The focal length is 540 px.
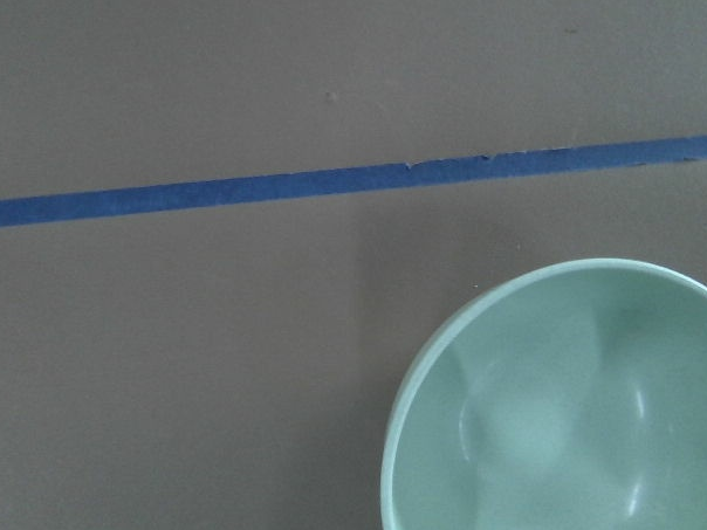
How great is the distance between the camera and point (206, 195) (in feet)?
0.666

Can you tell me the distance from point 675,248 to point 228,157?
7.25 inches

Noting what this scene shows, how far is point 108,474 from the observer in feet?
0.662

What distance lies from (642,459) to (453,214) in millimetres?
117

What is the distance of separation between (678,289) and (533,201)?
0.063m

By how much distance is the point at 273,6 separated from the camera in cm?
20.4

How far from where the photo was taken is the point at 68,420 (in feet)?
0.655

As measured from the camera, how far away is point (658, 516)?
202 mm

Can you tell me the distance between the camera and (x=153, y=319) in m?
0.202

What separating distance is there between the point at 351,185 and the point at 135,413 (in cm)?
11.8

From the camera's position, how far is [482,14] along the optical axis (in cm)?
21.3

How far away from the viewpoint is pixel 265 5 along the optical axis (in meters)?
0.204

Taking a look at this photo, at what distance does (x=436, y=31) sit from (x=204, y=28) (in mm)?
88

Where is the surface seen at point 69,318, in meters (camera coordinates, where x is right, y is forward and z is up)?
(-0.104, 0.199, -0.020)

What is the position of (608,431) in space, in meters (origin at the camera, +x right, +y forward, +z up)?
(0.098, 0.211, -0.064)

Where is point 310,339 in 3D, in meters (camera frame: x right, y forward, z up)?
(-0.016, 0.209, -0.029)

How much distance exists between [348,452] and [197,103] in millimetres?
145

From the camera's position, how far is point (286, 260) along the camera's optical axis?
207 mm
